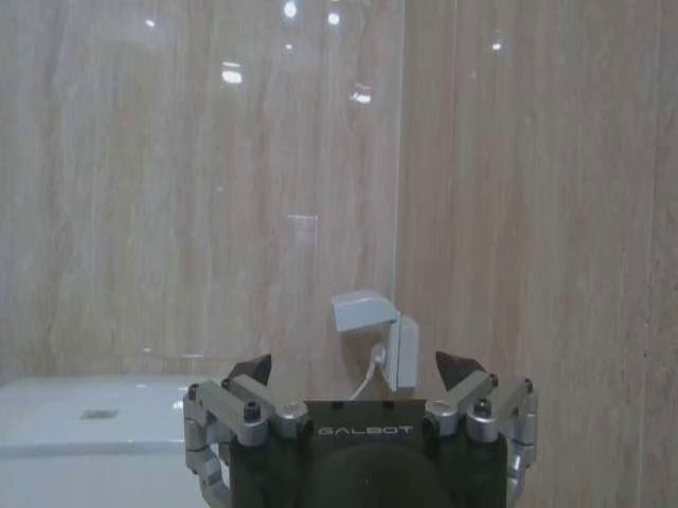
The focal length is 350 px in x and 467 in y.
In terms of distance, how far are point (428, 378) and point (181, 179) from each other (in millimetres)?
556

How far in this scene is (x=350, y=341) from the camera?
712 mm

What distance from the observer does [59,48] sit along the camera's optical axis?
0.653 meters

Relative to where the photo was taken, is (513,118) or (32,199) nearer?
(513,118)

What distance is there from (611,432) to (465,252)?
0.817ft

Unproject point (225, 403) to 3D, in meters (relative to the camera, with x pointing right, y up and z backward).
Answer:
(-0.045, -0.040, -0.129)

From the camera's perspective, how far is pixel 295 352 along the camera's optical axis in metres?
0.699

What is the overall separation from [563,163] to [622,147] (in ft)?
0.183

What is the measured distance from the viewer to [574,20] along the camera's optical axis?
29.8 centimetres

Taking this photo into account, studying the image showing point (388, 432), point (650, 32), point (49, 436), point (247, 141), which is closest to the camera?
point (388, 432)

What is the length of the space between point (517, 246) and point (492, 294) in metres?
0.063

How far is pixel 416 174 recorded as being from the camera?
676 millimetres

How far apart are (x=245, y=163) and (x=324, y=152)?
16.5cm

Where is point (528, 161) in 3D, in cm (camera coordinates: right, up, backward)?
(18.7, 7.8, -35.3)

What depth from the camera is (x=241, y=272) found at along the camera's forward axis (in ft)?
2.285

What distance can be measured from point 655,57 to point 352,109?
22.07 inches

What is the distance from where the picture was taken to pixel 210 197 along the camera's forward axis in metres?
0.695

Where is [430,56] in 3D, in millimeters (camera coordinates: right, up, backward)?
(151, 276, -615)

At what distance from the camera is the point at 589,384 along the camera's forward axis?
0.273 meters

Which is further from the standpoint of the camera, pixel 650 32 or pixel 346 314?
pixel 346 314

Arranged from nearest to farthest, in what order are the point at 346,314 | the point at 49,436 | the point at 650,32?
the point at 650,32 < the point at 49,436 < the point at 346,314

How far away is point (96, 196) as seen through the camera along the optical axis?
2.171 ft

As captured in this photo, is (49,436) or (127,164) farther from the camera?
(127,164)
